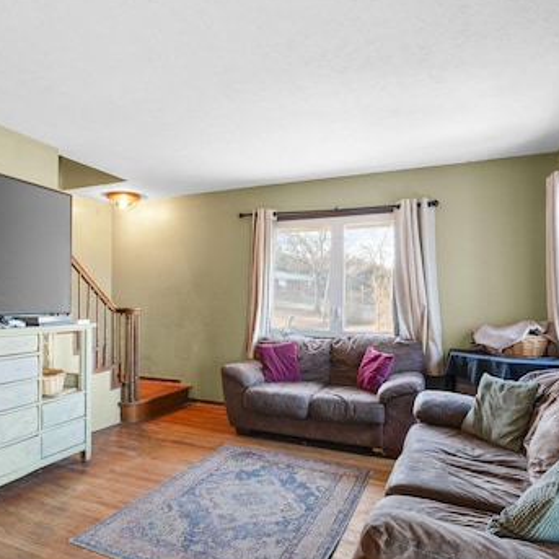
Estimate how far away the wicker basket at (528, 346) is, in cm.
343.2
